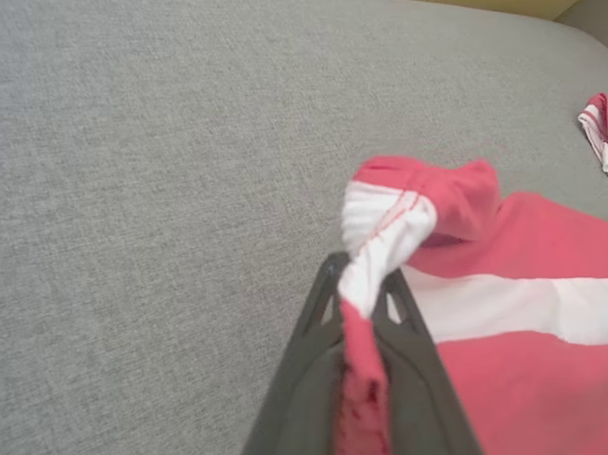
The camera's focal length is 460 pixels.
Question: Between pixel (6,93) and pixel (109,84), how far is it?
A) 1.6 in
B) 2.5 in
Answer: A

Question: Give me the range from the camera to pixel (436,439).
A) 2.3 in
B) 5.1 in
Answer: A

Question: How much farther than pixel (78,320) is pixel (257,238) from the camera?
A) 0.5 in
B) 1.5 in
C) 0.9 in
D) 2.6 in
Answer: B

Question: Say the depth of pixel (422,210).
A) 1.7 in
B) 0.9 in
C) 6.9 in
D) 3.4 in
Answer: D

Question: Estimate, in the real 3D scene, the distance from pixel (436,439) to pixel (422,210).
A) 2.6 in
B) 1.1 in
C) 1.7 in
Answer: C

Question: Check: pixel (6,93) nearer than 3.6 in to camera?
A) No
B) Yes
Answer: A

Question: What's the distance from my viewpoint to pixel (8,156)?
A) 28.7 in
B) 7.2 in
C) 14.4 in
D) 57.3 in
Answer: B

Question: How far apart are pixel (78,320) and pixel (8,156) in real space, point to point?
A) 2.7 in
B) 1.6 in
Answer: A

